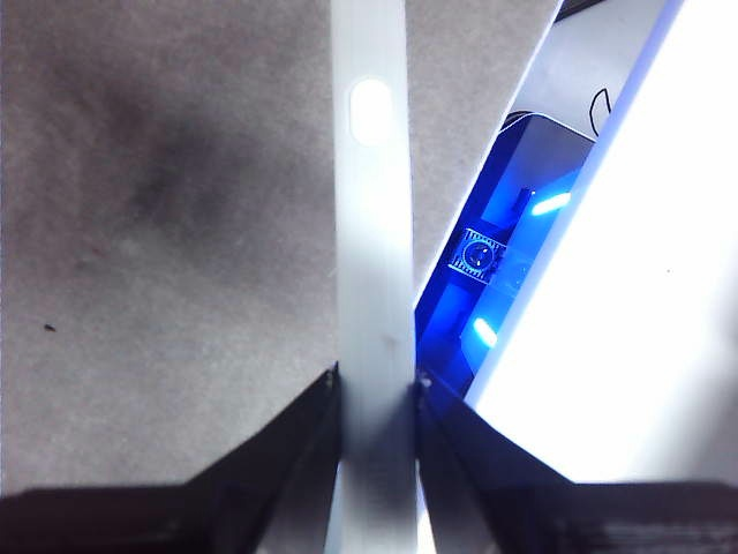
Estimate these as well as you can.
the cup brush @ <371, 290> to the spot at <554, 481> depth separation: 40 mm.
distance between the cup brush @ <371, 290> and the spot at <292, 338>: 148 mm.
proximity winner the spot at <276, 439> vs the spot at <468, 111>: The spot at <276, 439>.
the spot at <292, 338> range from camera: 256 mm.
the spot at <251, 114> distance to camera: 246 mm.
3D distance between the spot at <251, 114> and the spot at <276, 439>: 191 mm.
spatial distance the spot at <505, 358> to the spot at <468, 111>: 122 mm.
